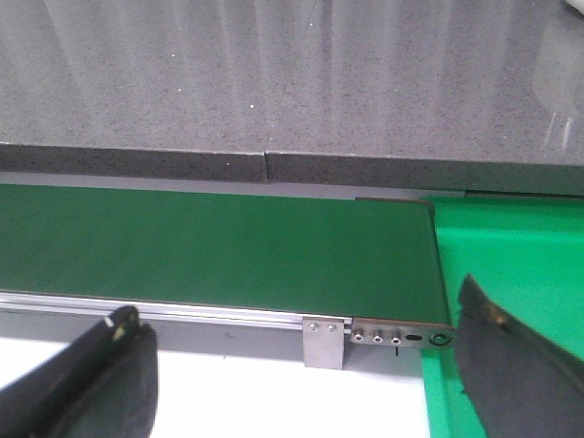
The distance from the camera to the spot at pixel (345, 160) exceeds that to the spot at pixel (56, 280) by 0.100 m.
The distance from the camera to the spot at pixel (455, 132) exceeds that to the spot at pixel (162, 392) by 0.133 m.
The camera's distance to the spot at pixel (438, 394) comes out to 0.373 m.
In this image, the depth of the spot at pixel (10, 291) is roughly 0.409 m.
